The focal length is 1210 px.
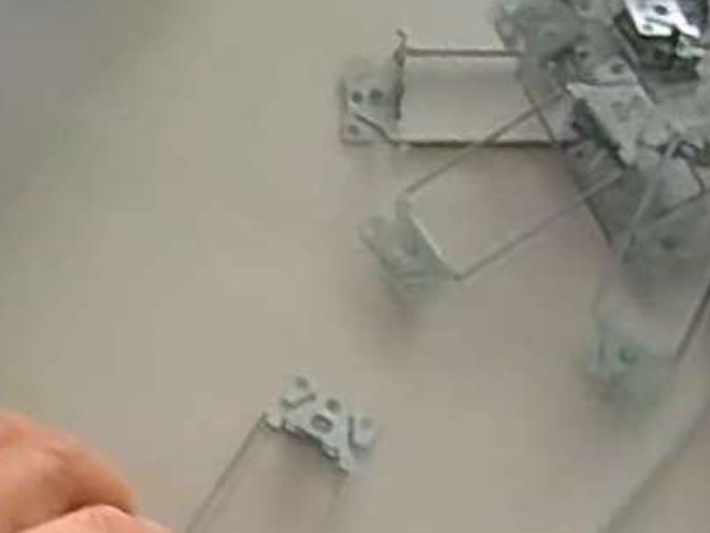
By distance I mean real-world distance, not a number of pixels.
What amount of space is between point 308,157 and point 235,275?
5.1 cm

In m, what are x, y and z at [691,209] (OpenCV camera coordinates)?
(0.112, -0.019, 0.416)

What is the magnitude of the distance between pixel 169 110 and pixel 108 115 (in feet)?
0.070

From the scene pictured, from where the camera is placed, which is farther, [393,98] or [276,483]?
[393,98]

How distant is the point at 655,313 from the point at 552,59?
0.308 ft

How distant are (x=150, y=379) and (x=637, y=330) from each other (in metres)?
0.162

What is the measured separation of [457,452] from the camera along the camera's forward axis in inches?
15.41

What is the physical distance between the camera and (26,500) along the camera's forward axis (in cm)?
31.7

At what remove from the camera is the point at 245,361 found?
399mm

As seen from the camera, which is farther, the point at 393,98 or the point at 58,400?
the point at 393,98

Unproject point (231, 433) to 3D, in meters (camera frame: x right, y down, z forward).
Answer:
(-0.040, 0.054, 0.390)

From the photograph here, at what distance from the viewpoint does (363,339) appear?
1.322 ft

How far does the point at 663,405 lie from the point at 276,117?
16.3 centimetres

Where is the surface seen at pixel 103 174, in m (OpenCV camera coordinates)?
(-0.086, -0.032, 0.409)

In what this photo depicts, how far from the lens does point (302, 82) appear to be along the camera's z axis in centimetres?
43.3

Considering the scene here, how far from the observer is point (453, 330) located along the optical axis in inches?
15.88

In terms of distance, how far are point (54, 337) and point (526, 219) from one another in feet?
0.538

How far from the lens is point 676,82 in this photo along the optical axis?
0.446m

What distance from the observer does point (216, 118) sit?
0.422 meters

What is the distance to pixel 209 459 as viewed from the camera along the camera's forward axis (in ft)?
1.268
